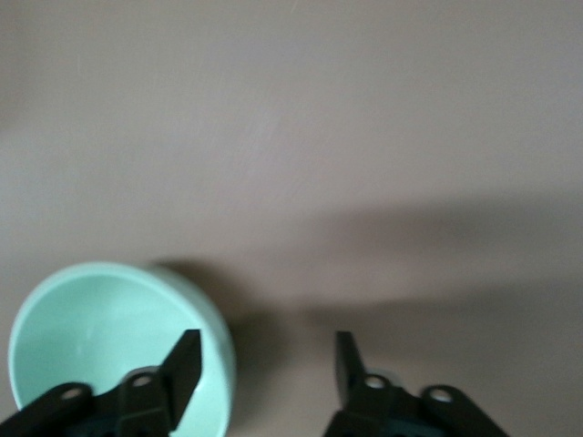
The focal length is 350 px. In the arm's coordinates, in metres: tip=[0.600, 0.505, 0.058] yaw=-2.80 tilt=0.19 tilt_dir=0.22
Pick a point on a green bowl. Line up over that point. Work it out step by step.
Green bowl: pixel (100, 320)
Going straight down, the gripper lands at: (296, 301)
Gap right in the picture: about -0.134 m
Gap up in the picture: about -0.016 m
Picture right, in the arm's axes = (cos(yaw), sin(yaw)) = (cos(-2.80), sin(-2.80)) = (-0.942, -0.335)
Picture up, in the arm's axes = (-sin(yaw), cos(yaw)) = (0.335, -0.942)
Move = gap right * picture right + gap up * picture up = -0.134 * (-0.942, -0.335) + (-0.016) * (0.335, -0.942) = (0.121, 0.060) m
Goal = tip + move = (0.600, 0.505) + (0.121, 0.060) = (0.721, 0.565) m
Distance to move = sqrt(0.121^2 + 0.060^2) = 0.135 m
Already lined up (within 0.02 m)? 0.135 >= 0.02, so no
